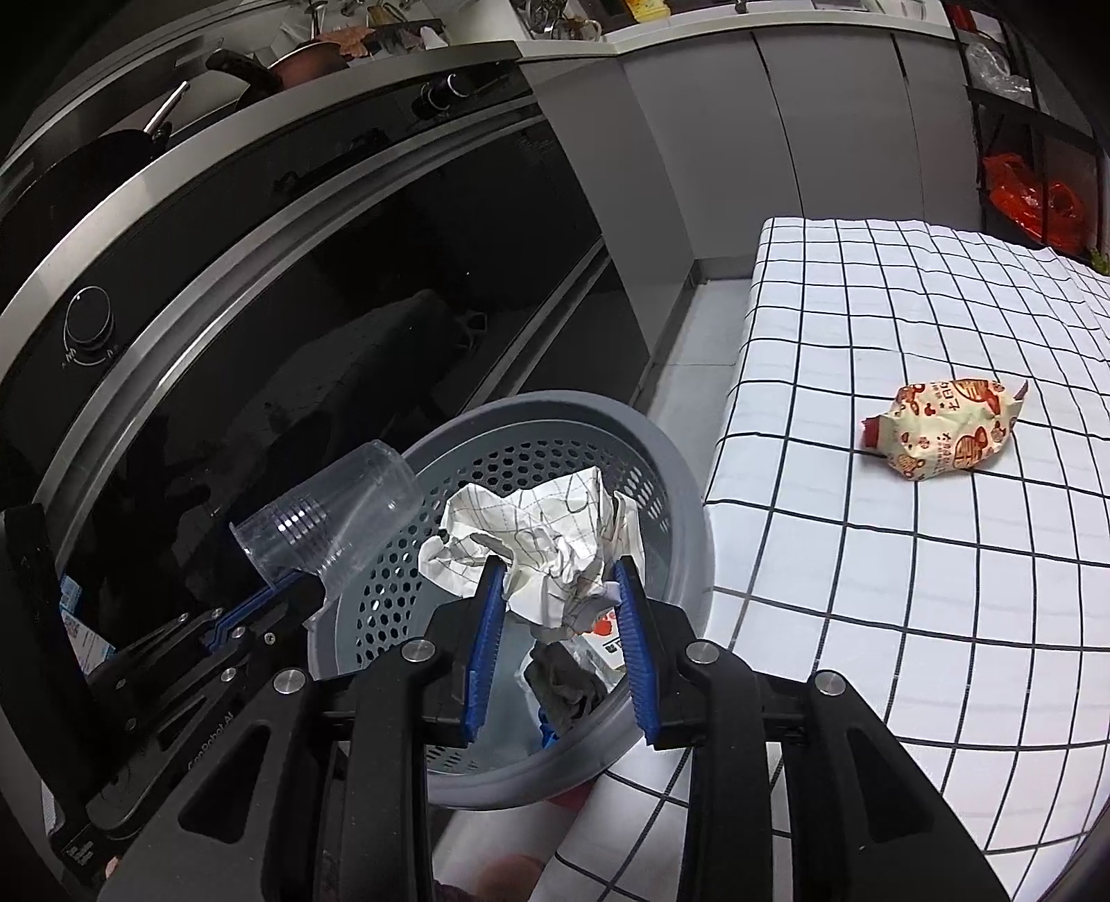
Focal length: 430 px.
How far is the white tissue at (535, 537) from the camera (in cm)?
13.8
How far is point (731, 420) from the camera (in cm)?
24.3
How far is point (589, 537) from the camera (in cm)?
13.2
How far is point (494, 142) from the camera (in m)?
0.444
